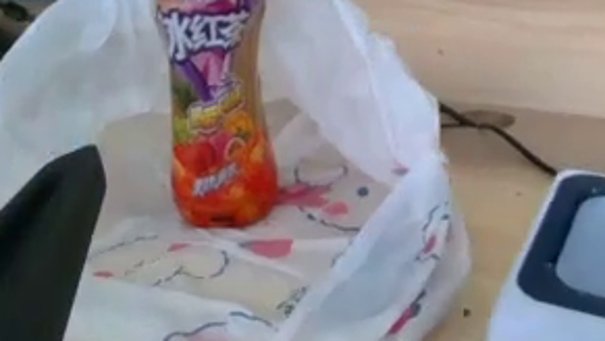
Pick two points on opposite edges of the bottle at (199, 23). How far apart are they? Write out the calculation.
Real size: about 5.6 cm
Edge pixels: (160, 26), (259, 19)
Size in the image = sqrt((259 - 160)^2 + (26 - 19)^2) = 99 px
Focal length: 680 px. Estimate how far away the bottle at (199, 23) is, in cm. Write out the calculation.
Depth = focal length * real size / size in the image = 680 * 5.6 / 99 = 38.5 cm
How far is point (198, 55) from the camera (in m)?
0.383
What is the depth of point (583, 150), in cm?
52.3
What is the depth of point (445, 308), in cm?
33.1
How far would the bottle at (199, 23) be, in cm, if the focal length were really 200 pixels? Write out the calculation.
Depth = focal length * real size / size in the image = 200 * 5.6 / 99 = 11.3 cm
